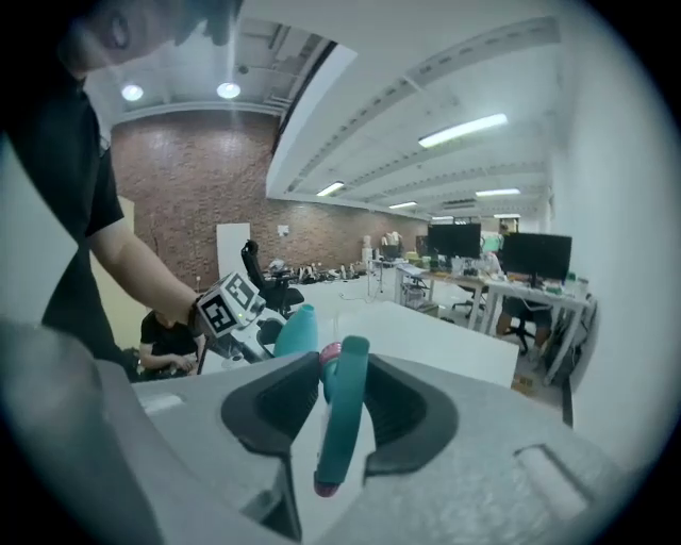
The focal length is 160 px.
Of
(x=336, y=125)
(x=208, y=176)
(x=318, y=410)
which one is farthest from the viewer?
(x=208, y=176)

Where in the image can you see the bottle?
[297, 331]

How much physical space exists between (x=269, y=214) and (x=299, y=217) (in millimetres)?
880

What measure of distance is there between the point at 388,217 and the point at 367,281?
3.72m

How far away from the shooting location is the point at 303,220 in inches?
183.78

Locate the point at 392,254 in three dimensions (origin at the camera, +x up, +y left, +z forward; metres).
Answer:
(0.314, -0.809, 2.548)

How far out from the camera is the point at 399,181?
4037 millimetres

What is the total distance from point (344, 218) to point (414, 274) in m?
4.30

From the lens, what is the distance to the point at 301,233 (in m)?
4.70

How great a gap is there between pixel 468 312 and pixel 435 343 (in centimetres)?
236.5

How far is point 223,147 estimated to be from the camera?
10.051 feet

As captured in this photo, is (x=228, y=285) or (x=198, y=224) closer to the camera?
(x=228, y=285)

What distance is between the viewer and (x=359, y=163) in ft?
10.14

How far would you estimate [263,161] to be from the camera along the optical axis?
12.214 feet

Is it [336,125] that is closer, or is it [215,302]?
[215,302]

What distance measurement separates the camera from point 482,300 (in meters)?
2.08

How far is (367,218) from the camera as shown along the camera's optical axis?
5.92 meters

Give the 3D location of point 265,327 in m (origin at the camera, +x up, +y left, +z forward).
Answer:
(-0.106, 0.154, 0.294)
